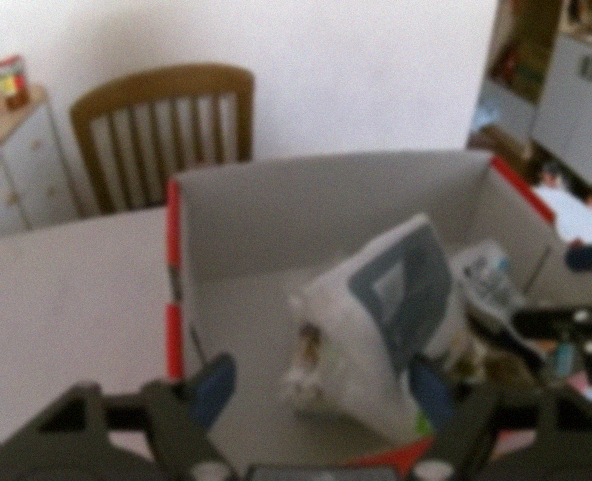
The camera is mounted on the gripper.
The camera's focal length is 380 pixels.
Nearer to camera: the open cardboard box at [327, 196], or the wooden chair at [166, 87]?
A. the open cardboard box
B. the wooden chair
A.
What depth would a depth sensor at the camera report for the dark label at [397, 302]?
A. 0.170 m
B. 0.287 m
A.
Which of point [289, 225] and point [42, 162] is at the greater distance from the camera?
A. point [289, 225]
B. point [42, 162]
B.
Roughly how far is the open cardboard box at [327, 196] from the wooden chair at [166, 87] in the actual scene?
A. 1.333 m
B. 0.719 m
B.
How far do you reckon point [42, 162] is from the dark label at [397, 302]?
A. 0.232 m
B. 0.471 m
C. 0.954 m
C.
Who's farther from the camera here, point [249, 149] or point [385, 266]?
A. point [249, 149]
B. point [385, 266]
A.
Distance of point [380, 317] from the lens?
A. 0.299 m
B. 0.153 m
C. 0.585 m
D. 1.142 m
B.
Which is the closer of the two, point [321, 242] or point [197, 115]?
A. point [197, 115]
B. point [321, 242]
B.
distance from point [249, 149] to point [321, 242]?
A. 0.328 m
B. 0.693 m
B.
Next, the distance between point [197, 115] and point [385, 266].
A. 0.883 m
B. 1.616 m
A.
